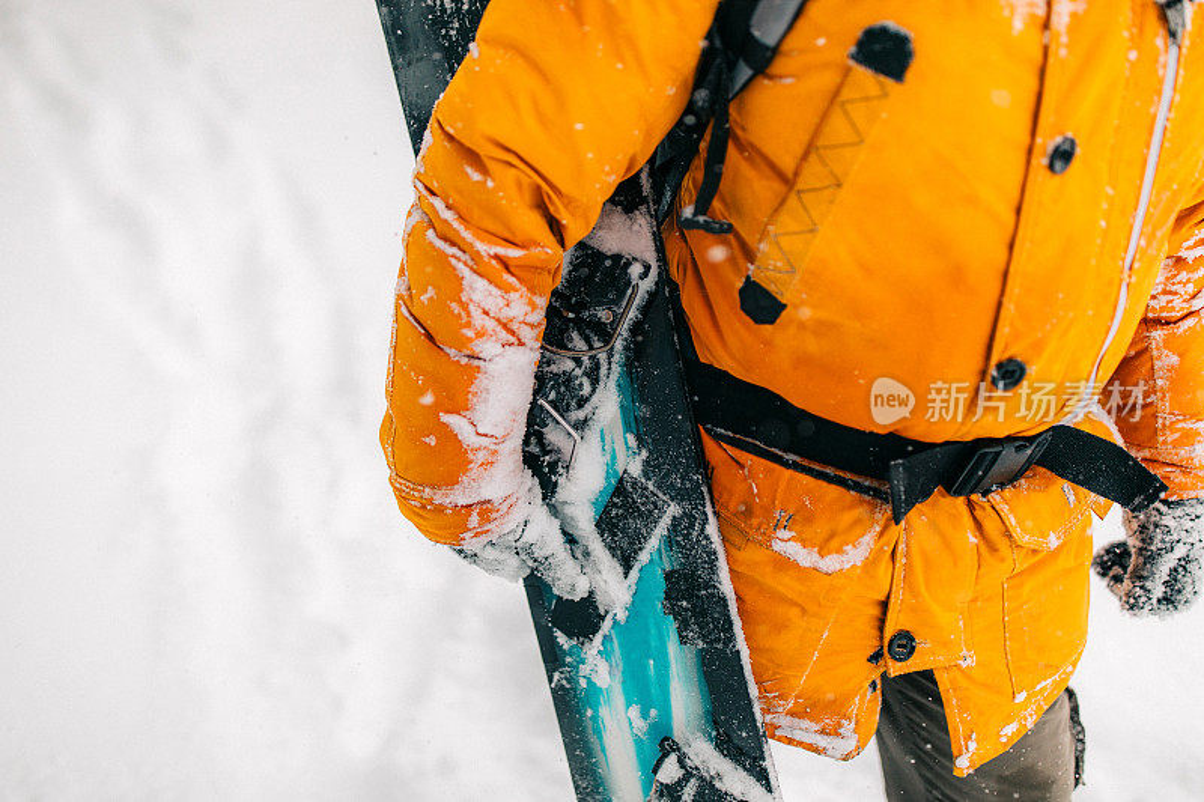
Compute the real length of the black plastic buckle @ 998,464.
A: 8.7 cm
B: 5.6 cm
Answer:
A
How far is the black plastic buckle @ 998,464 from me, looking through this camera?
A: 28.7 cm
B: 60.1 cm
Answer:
B
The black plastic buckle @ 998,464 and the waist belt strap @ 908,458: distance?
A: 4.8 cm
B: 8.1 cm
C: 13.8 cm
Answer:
B
